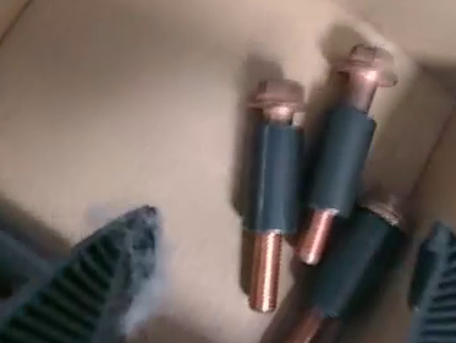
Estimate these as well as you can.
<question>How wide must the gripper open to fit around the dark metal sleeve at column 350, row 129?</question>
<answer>0.6 inches</answer>
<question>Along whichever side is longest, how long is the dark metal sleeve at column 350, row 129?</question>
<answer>1.4 inches</answer>
